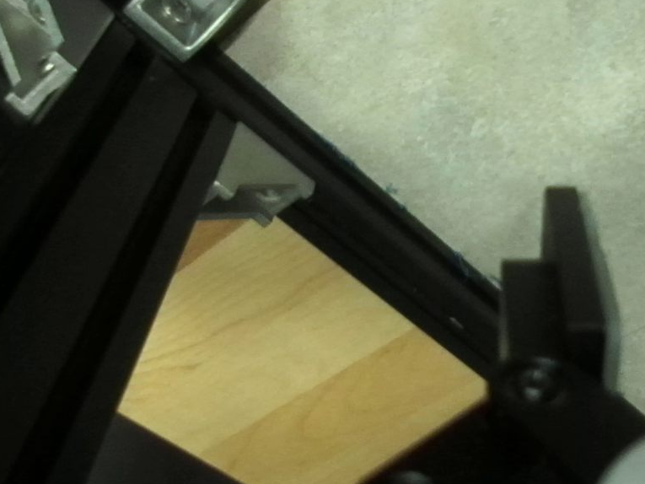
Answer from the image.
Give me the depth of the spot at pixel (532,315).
12.4 centimeters
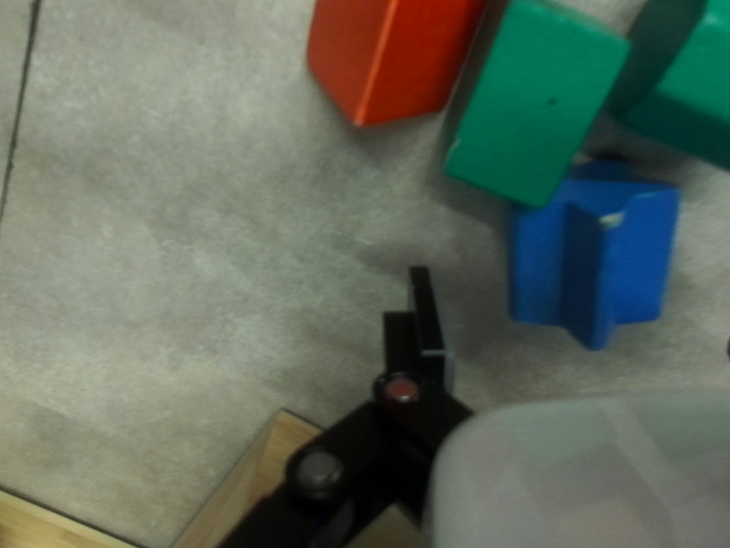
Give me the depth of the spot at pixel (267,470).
21.1 centimeters
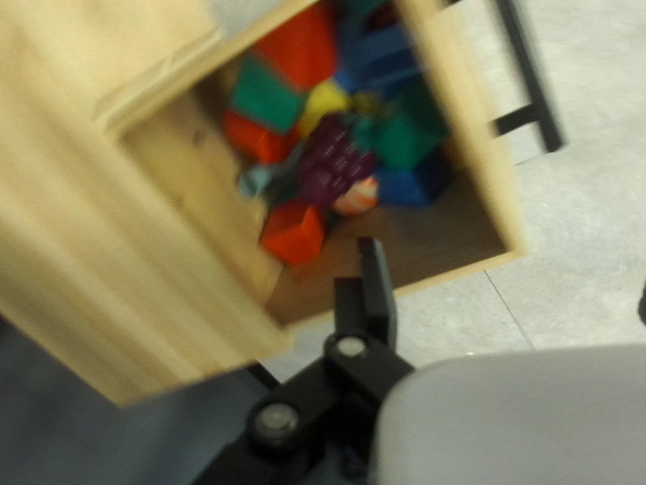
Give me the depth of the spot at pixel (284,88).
28.0 centimeters
